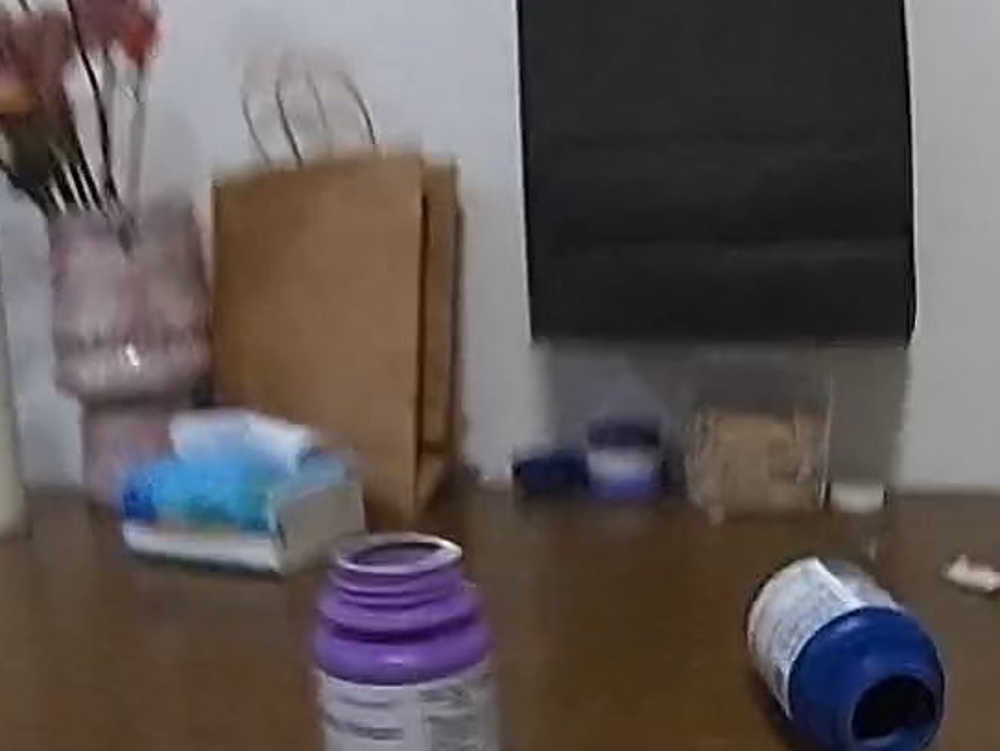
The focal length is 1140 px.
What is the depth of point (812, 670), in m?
0.420
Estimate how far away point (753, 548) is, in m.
0.710
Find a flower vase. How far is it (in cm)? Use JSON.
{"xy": [131, 288], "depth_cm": 79.8}
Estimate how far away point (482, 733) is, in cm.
38.6
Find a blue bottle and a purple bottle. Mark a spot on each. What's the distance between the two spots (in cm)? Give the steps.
Blue bottle: at (849, 665), depth ≈ 40.8 cm
Purple bottle: at (399, 639), depth ≈ 36.7 cm
Offset in the image plane ≈ 15.8 cm
Depth offset = 40.8 − 36.7 = 4.1 cm
Straight-line distance = √(offset in the image plane² + depth offset²) = √(15.8² + 4.1²) = 16.3 cm
